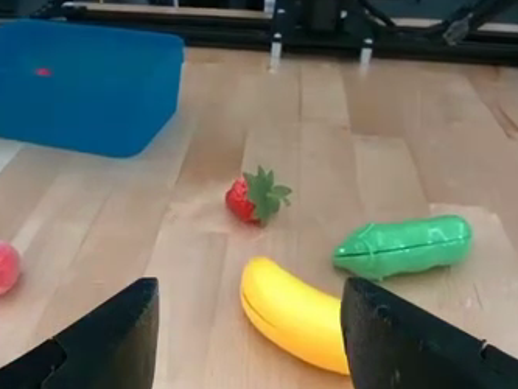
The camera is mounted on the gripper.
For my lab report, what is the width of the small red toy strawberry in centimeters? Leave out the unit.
3.5

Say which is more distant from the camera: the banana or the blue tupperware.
blue tupperware

